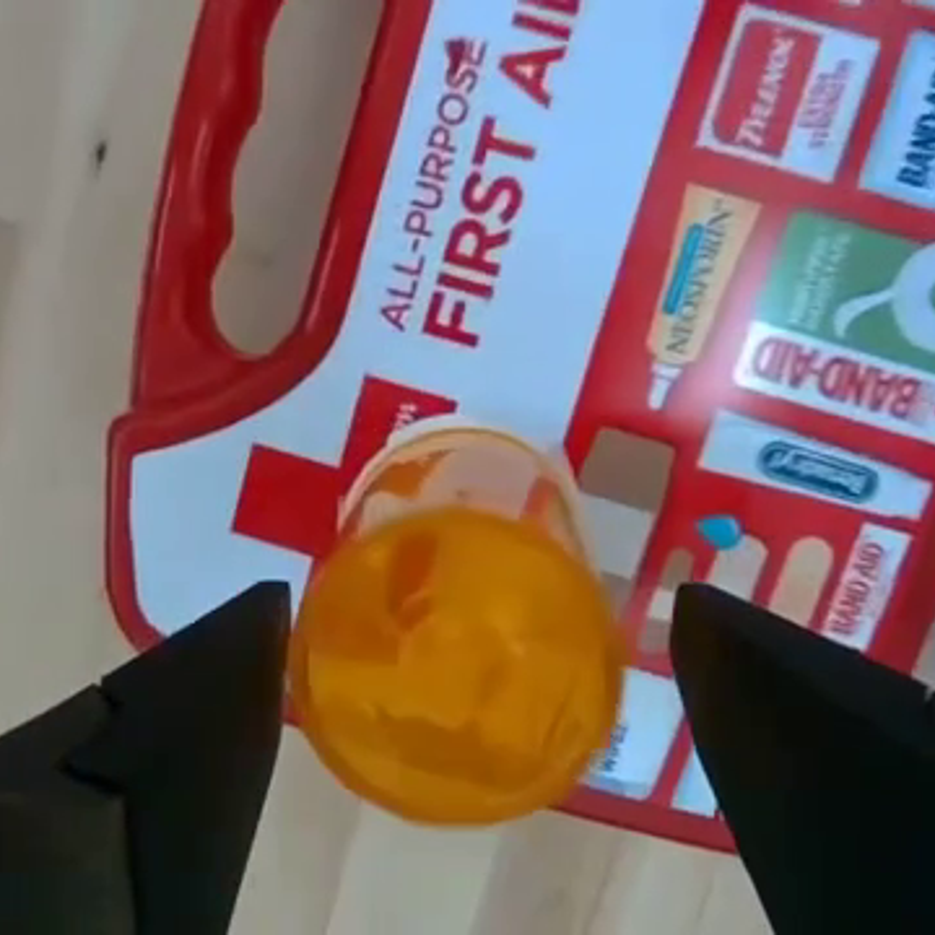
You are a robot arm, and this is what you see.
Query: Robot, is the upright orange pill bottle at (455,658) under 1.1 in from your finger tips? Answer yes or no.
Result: Yes
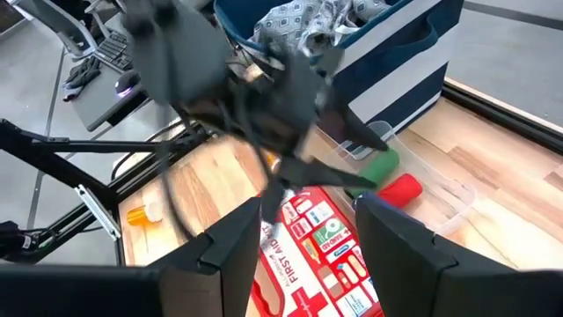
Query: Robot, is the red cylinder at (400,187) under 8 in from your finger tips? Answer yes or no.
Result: No
